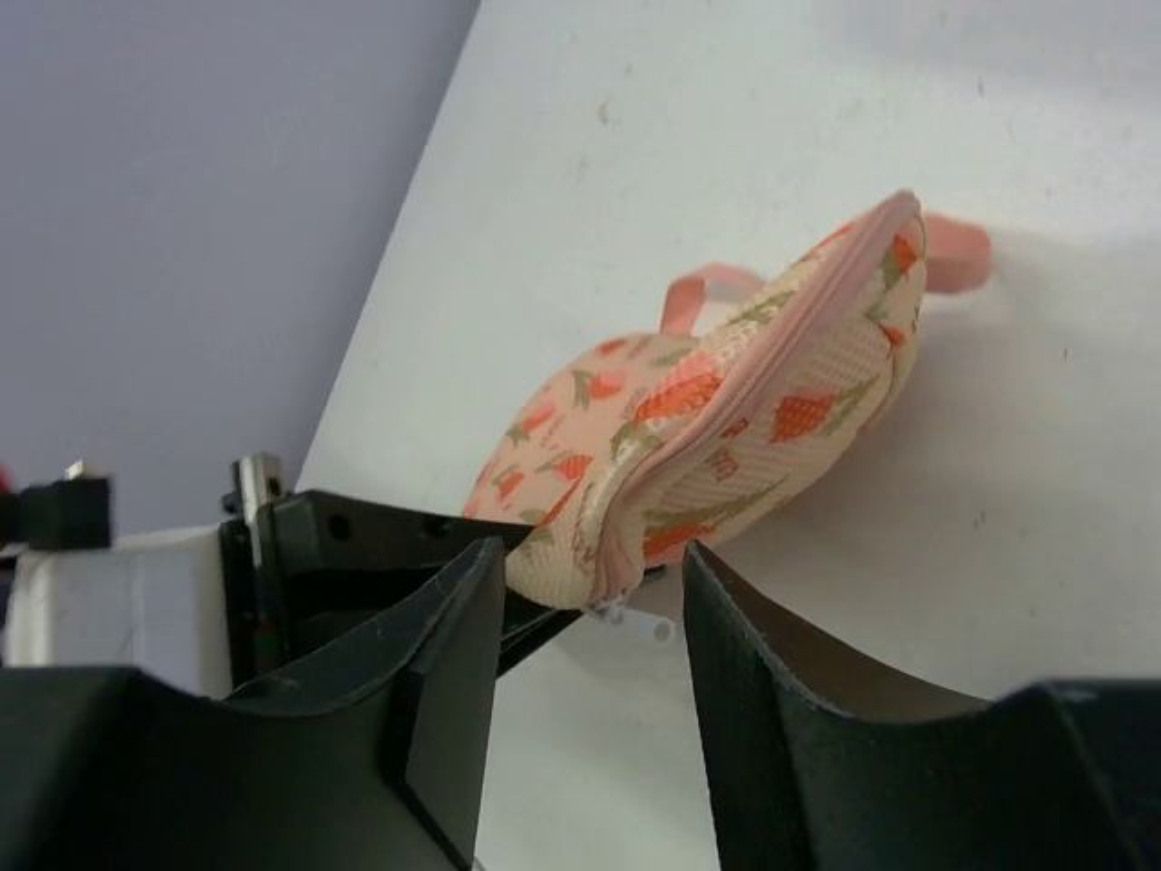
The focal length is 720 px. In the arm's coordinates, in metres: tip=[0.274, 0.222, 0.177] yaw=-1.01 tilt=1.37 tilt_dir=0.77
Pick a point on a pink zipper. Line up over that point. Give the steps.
Pink zipper: at (837, 285)
Going straight down, the gripper lands at: (929, 620)
Gap right in the picture ≈ 0.048 m (as if seen from straight overhead; perspective puts the point's pixel left of the landing spot)
Gap up in the picture ≈ 0.052 m
Picture right, in the arm's axes = (cos(yaw), sin(yaw)) = (cos(-1.01), sin(-1.01)) = (0.532, -0.847)
Picture up, in the arm's axes = (-sin(yaw), cos(yaw)) = (0.847, 0.532)
Move = gap right × picture right + gap up × picture up = 0.048 × (0.532, -0.847) + 0.052 × (0.847, 0.532) = (0.070, -0.013) m
Goal = tip + move = (0.274, 0.222) + (0.070, -0.013) = (0.344, 0.209) m
Distance to move = √(0.070² + (-0.013)²) = 0.071 m
Lined up already (within 0.02 m)? 0.071 ≥ 0.02, so no
